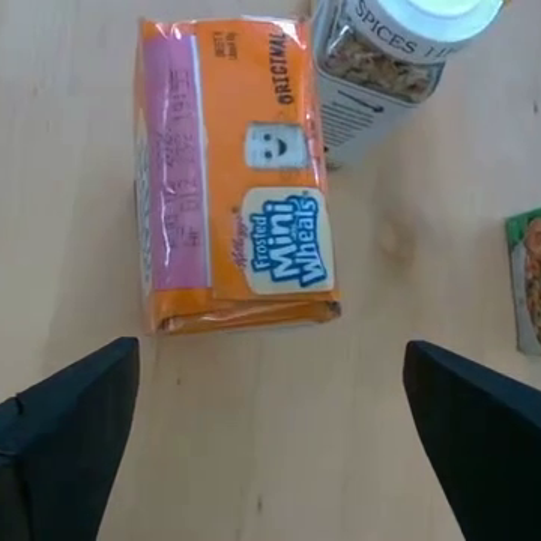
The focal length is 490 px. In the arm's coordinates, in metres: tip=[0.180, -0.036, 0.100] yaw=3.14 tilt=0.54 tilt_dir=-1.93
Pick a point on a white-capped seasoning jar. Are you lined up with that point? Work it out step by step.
White-capped seasoning jar: at (389, 39)
Where the gripper would land: (198, 356)
Offset right in the picture ≈ 0.040 m
Offset up in the picture ≈ 0.091 m
Picture right, in the arm's axes = (cos(yaw), sin(yaw)) = (cos(3.14), sin(3.14)) = (-1.000, 0.002)
Picture up, in the arm's axes = (-sin(yaw), cos(yaw)) = (-0.002, -1.000)
Move = offset right × picture right + offset up × picture up = 0.040 × (-1.000, 0.002) + 0.091 × (-0.002, -1.000) = (-0.040, -0.091) m
New position = tip + move = (0.180, -0.036) + (-0.040, -0.091) = (0.140, -0.127) m
Distance to move = √((-0.040)² + (-0.091)²) = 0.099 m
Lined up (within 0.02 m)? 0.099 ≥ 0.02, so no
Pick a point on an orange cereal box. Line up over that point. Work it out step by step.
Orange cereal box: at (229, 148)
Where the gripper would land: (198, 356)
Offset right in the picture ≈ -0.012 m, ignoring height (the point only appears right of the landing spot because of the viewpoint)
Offset up in the picture ≈ 0.043 m
Picture right, in the arm's axes = (cos(yaw), sin(yaw)) = (cos(3.14), sin(3.14)) = (-1.000, 0.002)
Picture up, in the arm's axes = (-sin(yaw), cos(yaw)) = (-0.002, -1.000)
Move = offset right × picture right + offset up × picture up = -0.012 × (-1.000, 0.002) + 0.043 × (-0.002, -1.000) = (0.012, -0.043) m
New position = tip + move = (0.180, -0.036) + (0.012, -0.043) = (0.192, -0.079) m
Distance to move = √(0.012² + (-0.043)²) = 0.045 m
Lined up already (within 0.02 m)? 0.045 ≥ 0.02, so no
